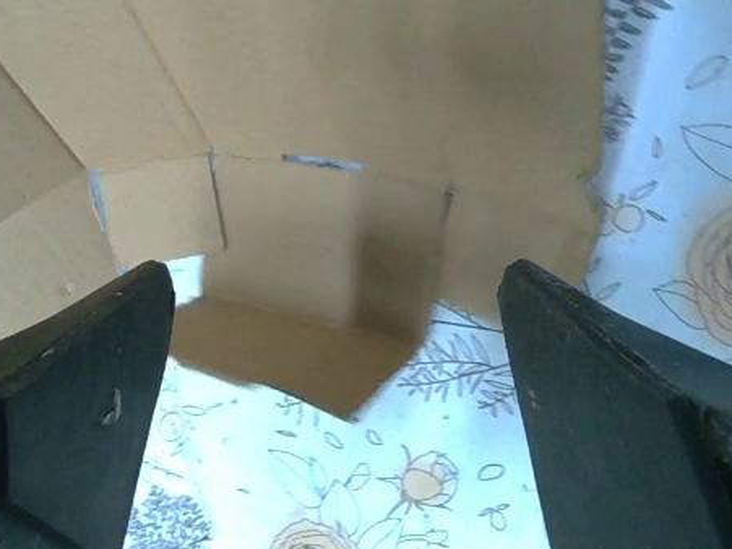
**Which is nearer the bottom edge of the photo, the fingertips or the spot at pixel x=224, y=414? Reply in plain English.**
The spot at pixel x=224, y=414 is closer to the bottom edge than the fingertips.

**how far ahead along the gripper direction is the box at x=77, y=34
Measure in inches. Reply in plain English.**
About 3.5 in, forward only.

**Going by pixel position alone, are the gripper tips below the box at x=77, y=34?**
Yes.

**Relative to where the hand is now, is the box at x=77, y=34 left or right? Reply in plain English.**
Left, no doubt.

